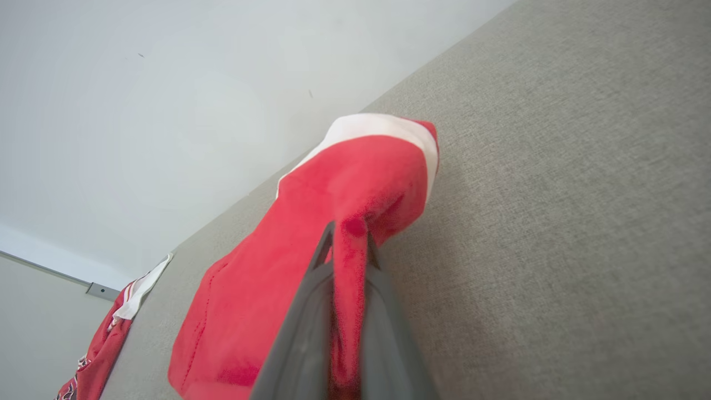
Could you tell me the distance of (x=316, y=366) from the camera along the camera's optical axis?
5.5cm

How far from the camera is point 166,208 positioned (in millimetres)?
720

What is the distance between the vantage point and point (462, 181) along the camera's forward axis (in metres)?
0.153

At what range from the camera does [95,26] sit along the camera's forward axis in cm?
39.0

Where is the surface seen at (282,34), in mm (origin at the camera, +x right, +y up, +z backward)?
(-108, 251, -409)

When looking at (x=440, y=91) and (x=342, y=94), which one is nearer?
(x=440, y=91)

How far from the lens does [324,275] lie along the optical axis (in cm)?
7.5

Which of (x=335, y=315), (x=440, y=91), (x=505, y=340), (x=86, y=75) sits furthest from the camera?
(x=86, y=75)

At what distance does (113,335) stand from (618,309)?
1.802 ft

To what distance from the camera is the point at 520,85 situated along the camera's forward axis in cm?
16.4

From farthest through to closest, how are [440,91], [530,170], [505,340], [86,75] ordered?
[86,75], [440,91], [530,170], [505,340]

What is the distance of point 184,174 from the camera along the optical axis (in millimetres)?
629

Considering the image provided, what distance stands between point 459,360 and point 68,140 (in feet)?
2.651

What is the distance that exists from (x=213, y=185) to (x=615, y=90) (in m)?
0.707

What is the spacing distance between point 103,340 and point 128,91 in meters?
0.413

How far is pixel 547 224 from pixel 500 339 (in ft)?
0.171

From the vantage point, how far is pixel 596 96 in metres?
0.130

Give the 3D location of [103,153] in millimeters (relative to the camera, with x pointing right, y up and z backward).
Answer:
(-548, 102, -576)

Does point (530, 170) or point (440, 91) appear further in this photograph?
point (440, 91)

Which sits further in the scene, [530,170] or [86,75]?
[86,75]

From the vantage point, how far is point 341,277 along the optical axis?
2.85 inches

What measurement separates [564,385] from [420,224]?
89 millimetres

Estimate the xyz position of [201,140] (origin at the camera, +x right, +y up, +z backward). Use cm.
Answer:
(-31.2, 12.1, -55.5)
